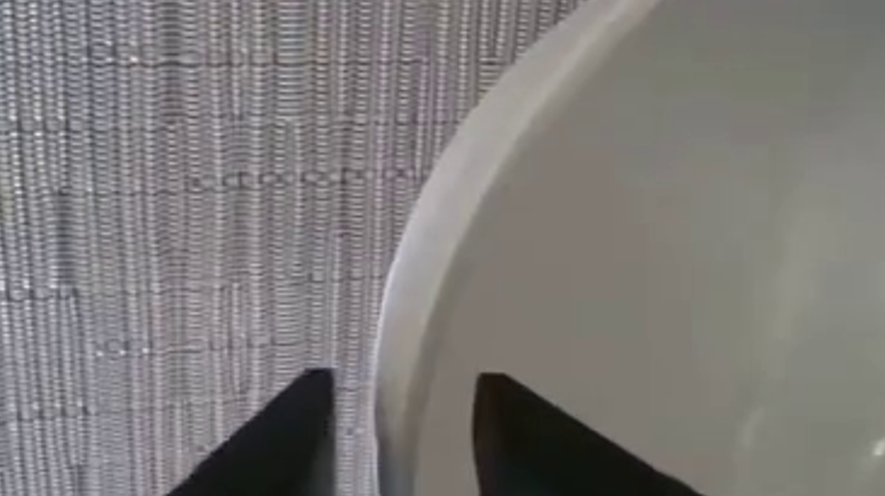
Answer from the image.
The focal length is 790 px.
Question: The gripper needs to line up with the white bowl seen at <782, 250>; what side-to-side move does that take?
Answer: 0.079 meters right.

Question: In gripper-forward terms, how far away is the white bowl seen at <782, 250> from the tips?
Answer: 0.057 meters.

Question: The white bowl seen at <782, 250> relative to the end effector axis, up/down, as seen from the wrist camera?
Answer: 0.006 meters up.

